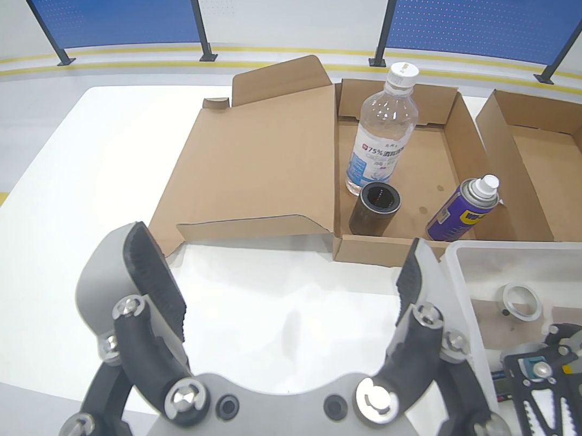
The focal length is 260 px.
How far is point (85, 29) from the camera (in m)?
2.195
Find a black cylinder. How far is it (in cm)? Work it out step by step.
Pixel: (378, 203)
Edge pixels: (356, 203), (391, 217)
Size in pixels = √((391 − 356)² + (217 − 203)²) = 38 px
Real size ≈ 4.5 cm
Distance from the camera = focal length × real size ÷ size in pixels = 260 × 4.5 ÷ 38 = 30.8 cm
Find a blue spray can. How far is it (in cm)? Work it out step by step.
Pixel: (474, 197)
Edge pixels: (451, 195), (477, 221)
Size in pixels = √((477 − 451)² + (221 − 195)²) = 37 px
Real size ≈ 4.2 cm
Distance from the camera = focal length × real size ÷ size in pixels = 260 × 4.2 ÷ 37 = 29.5 cm
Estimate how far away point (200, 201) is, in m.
0.385
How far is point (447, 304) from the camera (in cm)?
8.8
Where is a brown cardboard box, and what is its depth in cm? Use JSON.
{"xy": [560, 160], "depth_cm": 43.3}
